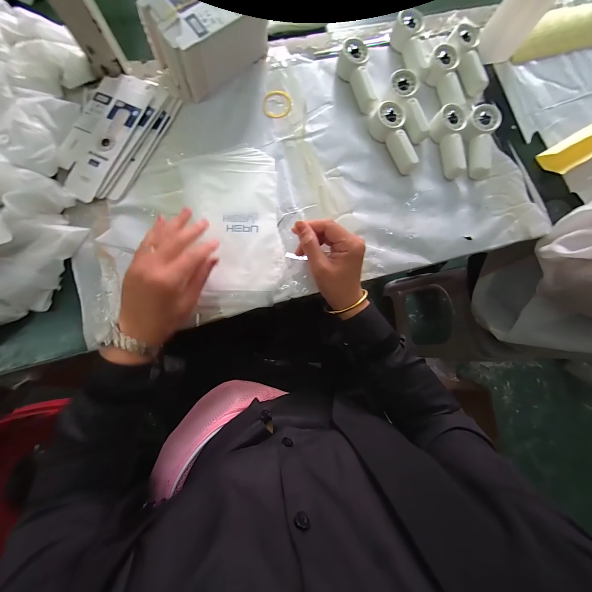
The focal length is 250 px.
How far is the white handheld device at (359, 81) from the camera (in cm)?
41.7
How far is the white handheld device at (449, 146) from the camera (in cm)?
41.5
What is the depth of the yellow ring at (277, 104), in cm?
41.9
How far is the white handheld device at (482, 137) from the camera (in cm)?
41.8
